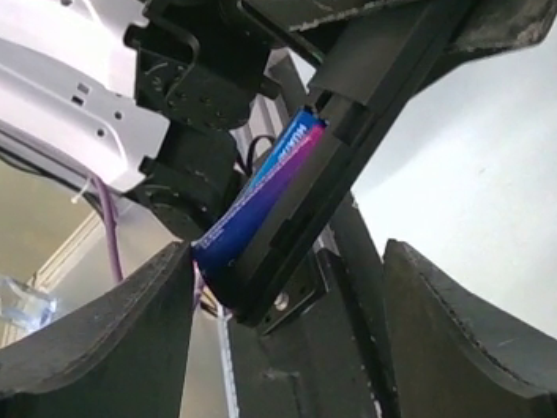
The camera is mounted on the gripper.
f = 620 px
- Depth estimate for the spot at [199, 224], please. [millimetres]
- 462mm
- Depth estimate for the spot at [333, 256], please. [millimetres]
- 499mm
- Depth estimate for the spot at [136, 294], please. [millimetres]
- 108mm
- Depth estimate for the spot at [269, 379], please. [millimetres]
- 476mm
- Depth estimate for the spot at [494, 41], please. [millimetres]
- 124mm
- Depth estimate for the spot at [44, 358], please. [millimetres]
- 80mm
